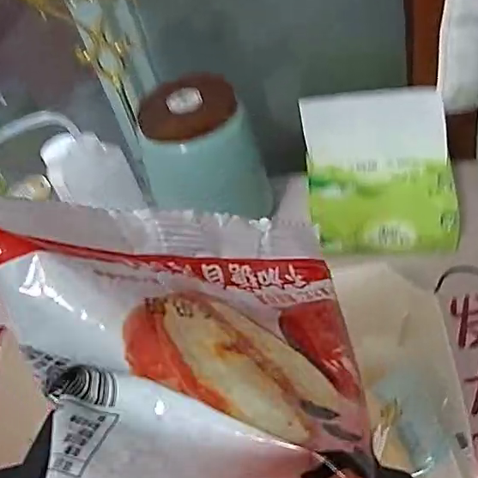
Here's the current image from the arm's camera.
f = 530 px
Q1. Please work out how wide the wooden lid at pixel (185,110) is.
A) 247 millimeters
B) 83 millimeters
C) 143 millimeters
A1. B) 83 millimeters

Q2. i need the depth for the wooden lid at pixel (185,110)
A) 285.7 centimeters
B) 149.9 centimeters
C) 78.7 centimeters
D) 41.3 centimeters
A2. D) 41.3 centimeters

